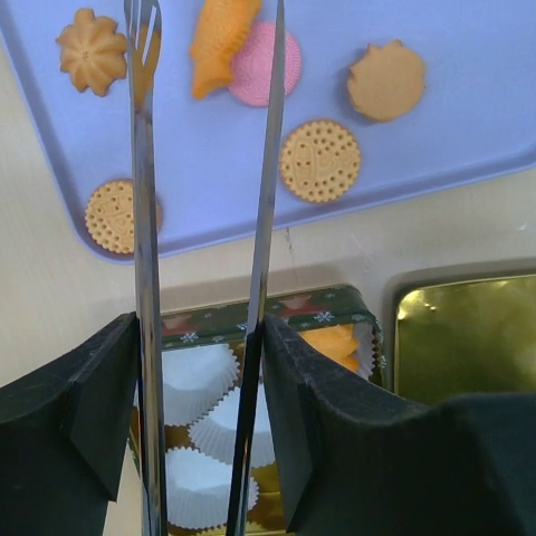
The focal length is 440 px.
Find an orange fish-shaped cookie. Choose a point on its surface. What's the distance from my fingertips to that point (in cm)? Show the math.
Where the fingertips would meet: pixel (200, 322), depth ~ 14.9 cm
Orange fish-shaped cookie: pixel (226, 21), depth ~ 22.3 cm
Ahead = object depth - fingertip depth = 22.3 - 14.9 = 7.4 cm
Right of the fingertips ~ 1.0 cm
Down from the fingertips ~ -14.6 cm
Distance = sqrt(ahead**2 + right**2 + down**2) = sqrt(7.4**2 + 1.0**2 + (-14.6)**2) = 16.4 cm
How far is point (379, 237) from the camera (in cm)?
28.2
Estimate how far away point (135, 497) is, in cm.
37.8
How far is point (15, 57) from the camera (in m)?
0.256
